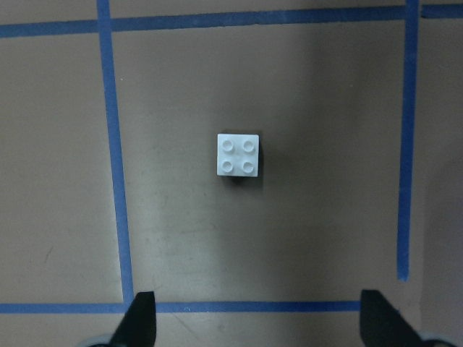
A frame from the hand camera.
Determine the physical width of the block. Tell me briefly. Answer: Roughly 34 mm.
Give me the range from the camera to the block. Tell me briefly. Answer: Maybe 277 mm.
